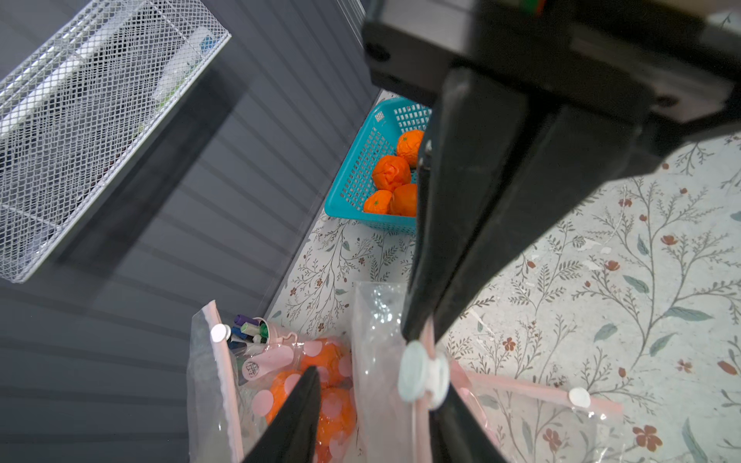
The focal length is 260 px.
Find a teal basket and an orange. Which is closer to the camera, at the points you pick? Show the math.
Teal basket: pixel (397, 116), depth ≈ 54.1 cm
Orange: pixel (392, 174), depth ≈ 48.7 cm
Depths: 48.7 < 54.1
Closer: orange
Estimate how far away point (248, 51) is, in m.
0.527
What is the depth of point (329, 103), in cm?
69.3
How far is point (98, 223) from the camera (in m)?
0.397
